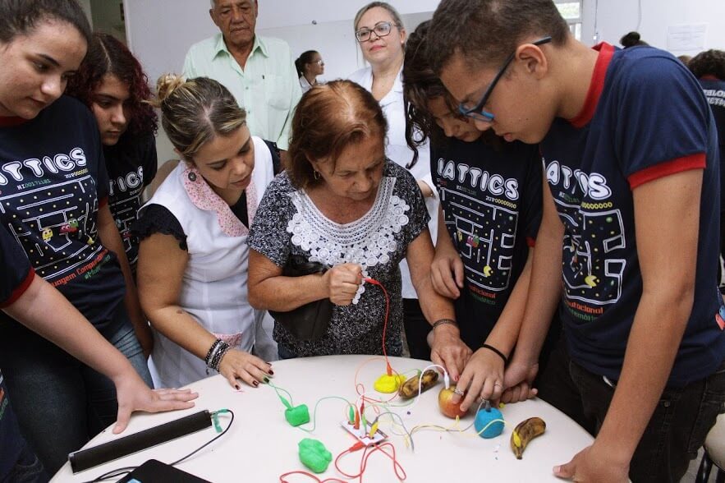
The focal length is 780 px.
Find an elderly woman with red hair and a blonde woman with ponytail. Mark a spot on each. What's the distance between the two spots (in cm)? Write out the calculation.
Elderly woman with red hair: pixel (345, 233), depth ≈ 166.9 cm
Blonde woman with ponytail: pixel (203, 237), depth ≈ 173.1 cm
Gap in the image plane ≈ 31.7 cm
Depth gap = 173.1 − 166.9 = 6.2 cm
Total distance = √(gap in the image plane² + depth gap²) = √(31.7² + 6.2²) = 32.3 cm
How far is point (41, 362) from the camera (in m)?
1.66
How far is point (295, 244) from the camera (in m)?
1.66
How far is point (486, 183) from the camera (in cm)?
158.8
